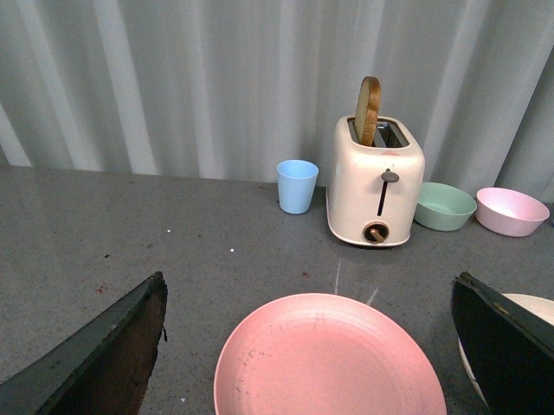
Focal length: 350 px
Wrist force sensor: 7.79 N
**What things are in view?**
Toaster, bread slice, blue cup, pink plate, green bowl, pink bowl, white dish, curtain, gripper fingers

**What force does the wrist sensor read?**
7.79 N

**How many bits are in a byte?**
Eight

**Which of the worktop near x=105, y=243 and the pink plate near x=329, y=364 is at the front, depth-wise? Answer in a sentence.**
Weighing the worktop near x=105, y=243 against the pink plate near x=329, y=364 for camera distance, the nearer is the pink plate.

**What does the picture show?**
A dark grey surface in front of a pale curtain holds a cream toaster with a slice of bread in it, a blue cup, a pink plate and some bowls.

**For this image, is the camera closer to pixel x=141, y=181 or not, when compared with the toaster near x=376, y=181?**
no

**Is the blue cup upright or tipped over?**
Upright

